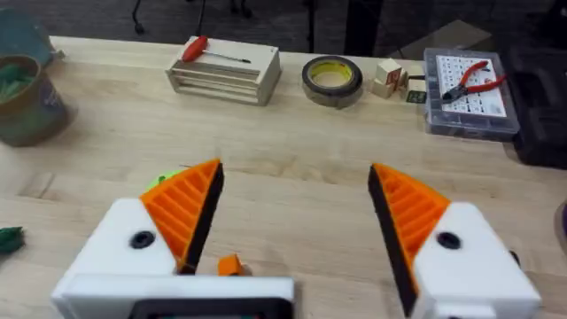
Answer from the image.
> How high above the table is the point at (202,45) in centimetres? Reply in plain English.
It's 6.3 centimetres up.
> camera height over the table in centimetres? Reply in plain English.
It's 41.8 centimetres up.
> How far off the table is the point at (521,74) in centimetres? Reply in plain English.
Its height is 5.1 centimetres.
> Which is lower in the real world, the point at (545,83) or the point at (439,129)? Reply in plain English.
The point at (439,129) is lower.
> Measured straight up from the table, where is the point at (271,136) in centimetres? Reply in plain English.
It's 0.0 centimetres up.
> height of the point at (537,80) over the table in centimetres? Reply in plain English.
It's 5.6 centimetres up.
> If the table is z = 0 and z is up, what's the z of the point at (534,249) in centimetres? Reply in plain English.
It's 0.0 centimetres up.
